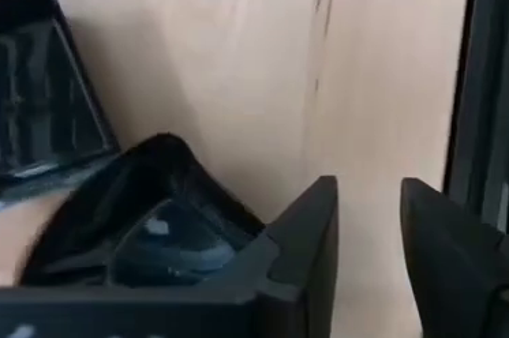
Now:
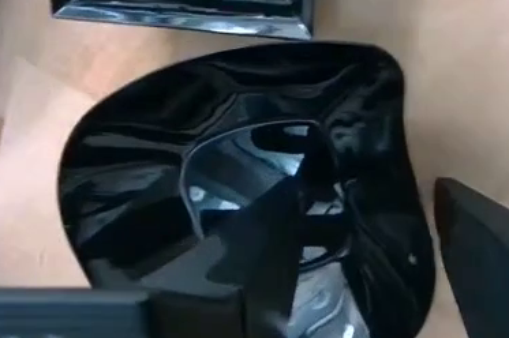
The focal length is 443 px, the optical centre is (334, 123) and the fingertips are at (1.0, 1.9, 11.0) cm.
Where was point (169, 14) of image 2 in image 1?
[35, 185]
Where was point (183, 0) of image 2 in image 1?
[42, 173]
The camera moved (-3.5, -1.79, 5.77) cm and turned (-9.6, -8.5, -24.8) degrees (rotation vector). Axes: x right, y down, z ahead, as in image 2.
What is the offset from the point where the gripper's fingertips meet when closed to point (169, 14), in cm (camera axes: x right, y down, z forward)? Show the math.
Same point in image 1: (35, 185)
Lens distortion: small, but the parallax is too slight for a reliable depth
Estimated depth ≈ 9.8 cm
Right of the camera = (x - centre x) * depth / focal length = (169 - 334) * 9.8 / 443 = -3.7 cm
Down from the camera = (y - centre y) * depth / focal length = (14 - 123) * 9.8 / 443 = -2.4 cm
From the fingertips = (right, down, depth) - fingertips = (-3.7, -2.4, 9.8) - (1.0, 1.9, 11.0) = (-4.7, -4.3, -1.2) cm
Between the fingers? no
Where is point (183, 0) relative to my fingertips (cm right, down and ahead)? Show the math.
Same point in image 1: (42, 173)
Lens distortion: small, but the parallax is too slight for a reliable depth
Estimated depth ≈ 10.2 cm
Right of the camera = (x - centre x) * depth / focal length = (183 - 334) * 10.2 / 443 = -3.5 cm
Down from the camera = (y - centre y) * depth / focal length = (0 - 123) * 10.2 / 443 = -2.8 cm
From the fingertips = (right, down, depth) - fingertips = (-3.5, -2.8, 10.2) - (1.0, 1.9, 11.0) = (-4.5, -4.7, -0.8) cm
Between the fingers? no
